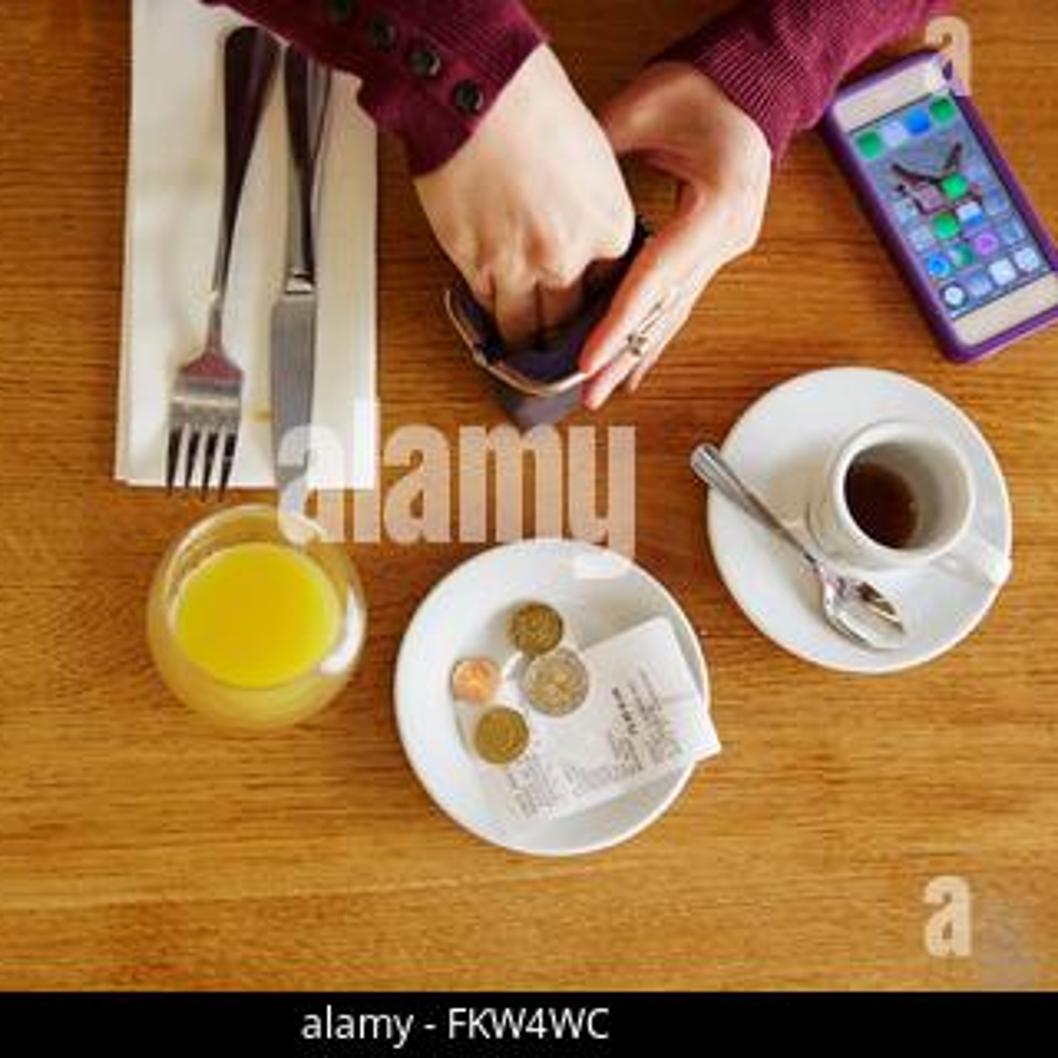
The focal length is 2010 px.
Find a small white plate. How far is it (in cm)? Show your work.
Location: (484, 633)
Opposite edges: (497, 844), (550, 540)
Apparent span = √((550 − 497)² + (844 − 540)²) = 309 px
Physical span ≈ 12.6 cm
Depth = focal length × physical span / apparent span = 2010 × 12.6 / 309 = 82.0 cm
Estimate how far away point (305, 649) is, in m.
0.792
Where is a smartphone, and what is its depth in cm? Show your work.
Location: (947, 206)
Opposite edges: (871, 77), (1023, 335)
Apparent span = √((1023 − 871)² + (335 − 77)²) = 299 px
Physical span ≈ 12.6 cm
Depth = focal length × physical span / apparent span = 2010 × 12.6 / 299 = 84.7 cm
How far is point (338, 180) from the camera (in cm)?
83.4
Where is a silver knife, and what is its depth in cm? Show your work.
Location: (299, 282)
Opposite edges: (289, 507), (305, 57)
Apparent span = √((305 − 289)² + (507 − 57)²) = 450 px
Physical span ≈ 18.4 cm
Depth = focal length × physical span / apparent span = 2010 × 18.4 / 450 = 82.2 cm
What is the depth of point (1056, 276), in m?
0.844
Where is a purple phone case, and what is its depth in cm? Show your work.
Location: (910, 259)
Opposite edges: (857, 81), (1019, 335)
Apparent span = √((1019 − 857)² + (335 − 81)²) = 301 px
Physical span ≈ 12.7 cm
Depth = focal length × physical span / apparent span = 2010 × 12.7 / 301 = 84.8 cm
